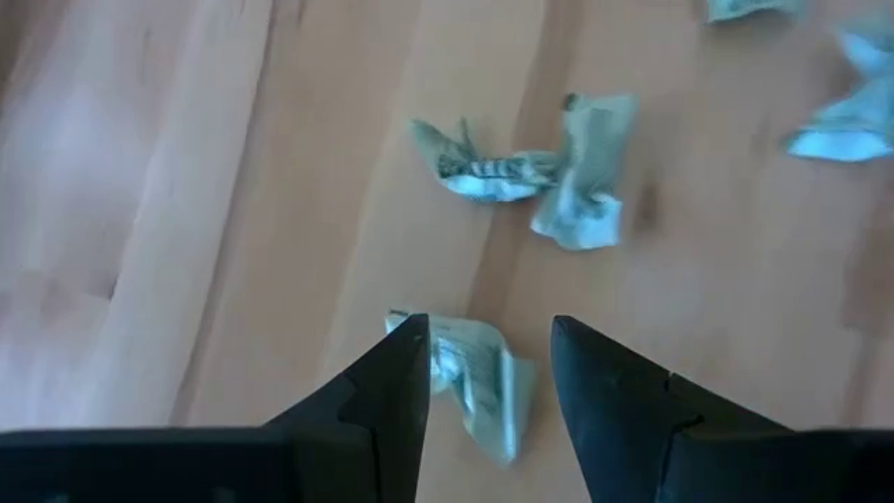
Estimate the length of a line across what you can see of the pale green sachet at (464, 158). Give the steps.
Physical size ≈ 4.4 cm
Edges: (414, 139), (545, 188)
Size in pixels = √((545 − 414)² + (188 − 139)²) = 140 px
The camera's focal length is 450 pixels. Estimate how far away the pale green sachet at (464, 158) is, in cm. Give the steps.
Distance from the camera = focal length × physical size ÷ size in pixels = 450 × 4.4 ÷ 140 = 14.1 cm
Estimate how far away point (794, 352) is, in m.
0.135
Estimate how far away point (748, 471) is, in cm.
4.6
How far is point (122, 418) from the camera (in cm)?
16.5
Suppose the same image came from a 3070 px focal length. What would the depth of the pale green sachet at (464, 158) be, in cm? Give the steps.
Distance from the camera = focal length × physical size ÷ size in pixels = 3070 × 4.4 ÷ 140 = 96.5 cm
